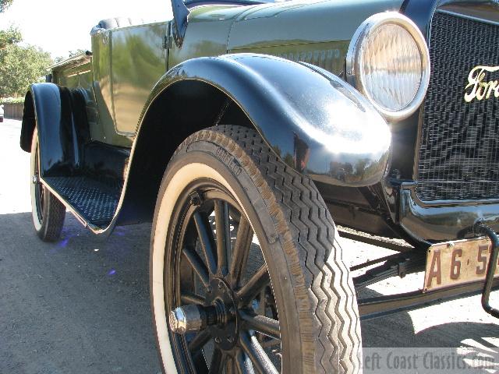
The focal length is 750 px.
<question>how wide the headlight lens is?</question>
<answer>roughly 0.25m</answer>
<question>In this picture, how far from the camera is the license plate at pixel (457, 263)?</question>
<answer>roughly 1.71m</answer>
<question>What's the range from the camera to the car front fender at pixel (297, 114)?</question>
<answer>roughly 1.51m</answer>
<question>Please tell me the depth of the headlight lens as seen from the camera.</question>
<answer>roughly 1.73m</answer>
